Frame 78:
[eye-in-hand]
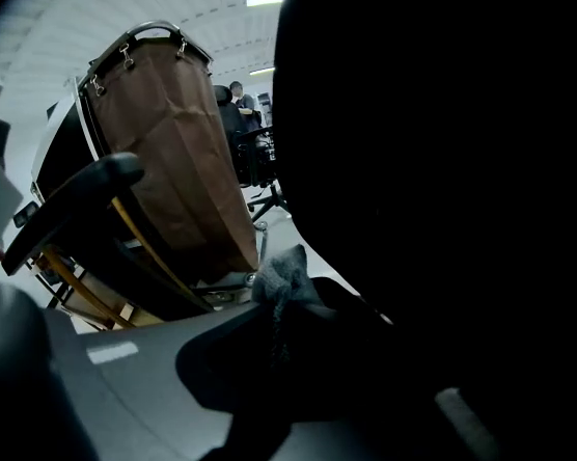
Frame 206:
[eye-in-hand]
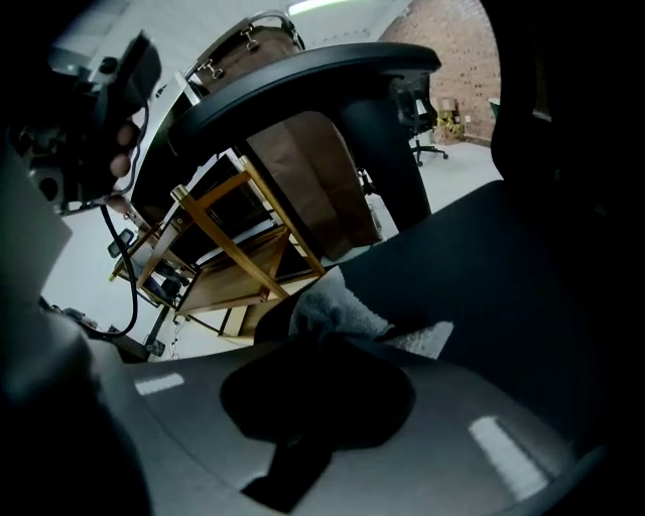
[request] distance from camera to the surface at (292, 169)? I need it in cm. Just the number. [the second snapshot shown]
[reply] 42.9
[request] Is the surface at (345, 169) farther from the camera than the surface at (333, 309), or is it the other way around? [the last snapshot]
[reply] surface at (345, 169)
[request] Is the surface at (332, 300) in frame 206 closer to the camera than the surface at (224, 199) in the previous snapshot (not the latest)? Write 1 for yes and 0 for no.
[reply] 1
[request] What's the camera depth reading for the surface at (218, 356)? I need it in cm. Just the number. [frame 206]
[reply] 6.5
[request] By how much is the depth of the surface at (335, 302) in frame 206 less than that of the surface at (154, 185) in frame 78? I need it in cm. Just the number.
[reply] 24.8
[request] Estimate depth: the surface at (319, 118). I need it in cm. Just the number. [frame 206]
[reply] 33.4
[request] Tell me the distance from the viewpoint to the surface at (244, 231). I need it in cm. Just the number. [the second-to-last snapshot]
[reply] 67.0
